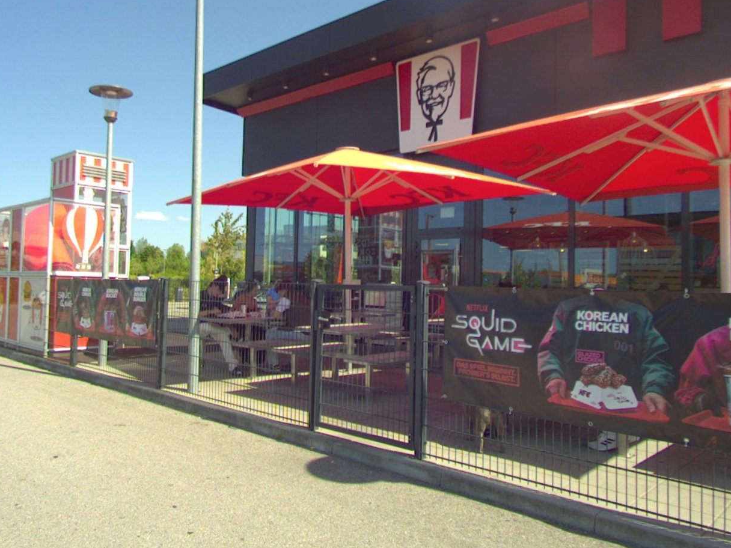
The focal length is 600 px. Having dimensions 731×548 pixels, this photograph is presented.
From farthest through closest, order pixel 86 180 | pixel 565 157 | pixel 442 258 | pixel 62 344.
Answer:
pixel 442 258 → pixel 86 180 → pixel 62 344 → pixel 565 157

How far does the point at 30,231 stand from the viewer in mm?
10391

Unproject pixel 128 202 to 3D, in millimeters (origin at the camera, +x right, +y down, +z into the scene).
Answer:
(-4953, -1466, 11997)

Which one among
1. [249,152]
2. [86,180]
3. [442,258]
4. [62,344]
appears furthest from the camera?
[442,258]

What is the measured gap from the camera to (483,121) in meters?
11.7

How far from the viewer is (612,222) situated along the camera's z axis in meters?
13.0

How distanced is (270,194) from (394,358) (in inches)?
136

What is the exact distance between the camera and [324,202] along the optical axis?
33.7 ft

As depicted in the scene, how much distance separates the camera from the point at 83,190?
12.4 meters

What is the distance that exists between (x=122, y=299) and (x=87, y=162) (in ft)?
17.7

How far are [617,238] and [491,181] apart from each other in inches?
334

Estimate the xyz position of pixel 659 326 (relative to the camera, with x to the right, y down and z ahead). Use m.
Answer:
(1.60, 0.28, 3.58)

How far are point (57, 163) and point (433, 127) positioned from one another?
25.4 ft

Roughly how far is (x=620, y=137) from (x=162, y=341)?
540 cm

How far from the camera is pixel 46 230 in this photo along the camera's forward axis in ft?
29.2

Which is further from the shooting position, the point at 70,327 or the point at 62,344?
the point at 62,344

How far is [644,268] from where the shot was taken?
1328 centimetres

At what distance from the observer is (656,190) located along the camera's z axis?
8.12 m

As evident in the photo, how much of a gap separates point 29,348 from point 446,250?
40.8 ft

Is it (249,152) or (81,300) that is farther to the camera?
(249,152)

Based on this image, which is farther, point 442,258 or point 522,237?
point 442,258

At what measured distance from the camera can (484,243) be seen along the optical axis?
12013mm

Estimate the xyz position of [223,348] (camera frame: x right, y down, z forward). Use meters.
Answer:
(-1.98, 1.01, 8.19)
